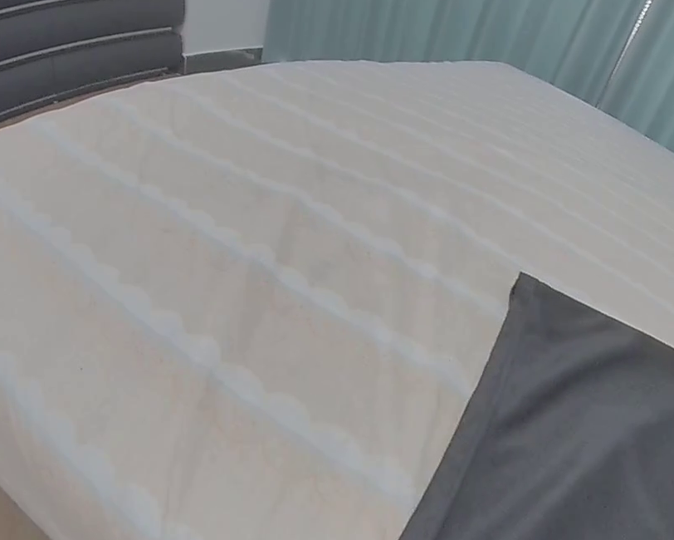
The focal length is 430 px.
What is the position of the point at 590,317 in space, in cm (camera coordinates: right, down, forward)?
(18.4, 3.0, 28.1)

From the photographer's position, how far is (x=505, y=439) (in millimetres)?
198

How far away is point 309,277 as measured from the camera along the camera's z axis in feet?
0.924

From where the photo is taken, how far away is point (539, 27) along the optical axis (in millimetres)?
1481

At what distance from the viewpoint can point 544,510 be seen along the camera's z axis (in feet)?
0.538

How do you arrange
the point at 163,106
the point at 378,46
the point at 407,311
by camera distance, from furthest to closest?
the point at 378,46, the point at 163,106, the point at 407,311

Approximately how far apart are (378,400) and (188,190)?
22.6 cm

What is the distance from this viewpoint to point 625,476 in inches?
7.11

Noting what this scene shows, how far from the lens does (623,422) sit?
0.210 metres

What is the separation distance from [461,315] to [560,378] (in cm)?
7.7

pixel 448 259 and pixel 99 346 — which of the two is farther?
pixel 448 259

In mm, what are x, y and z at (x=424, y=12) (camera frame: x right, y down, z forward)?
(313, -1114, 1750)

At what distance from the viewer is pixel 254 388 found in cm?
21.1

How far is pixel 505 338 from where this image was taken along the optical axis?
25.8 centimetres

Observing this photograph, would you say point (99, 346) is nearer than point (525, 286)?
Yes

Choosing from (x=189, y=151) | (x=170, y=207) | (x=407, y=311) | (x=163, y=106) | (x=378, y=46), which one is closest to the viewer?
(x=407, y=311)

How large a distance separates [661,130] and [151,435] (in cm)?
179.7

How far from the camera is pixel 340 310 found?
0.861 ft

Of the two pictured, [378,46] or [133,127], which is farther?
[378,46]

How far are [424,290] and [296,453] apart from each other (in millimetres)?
146

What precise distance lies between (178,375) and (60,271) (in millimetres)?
115

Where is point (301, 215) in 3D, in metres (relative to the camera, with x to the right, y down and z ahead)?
(-0.027, -0.041, 0.336)

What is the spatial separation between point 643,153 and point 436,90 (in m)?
0.527
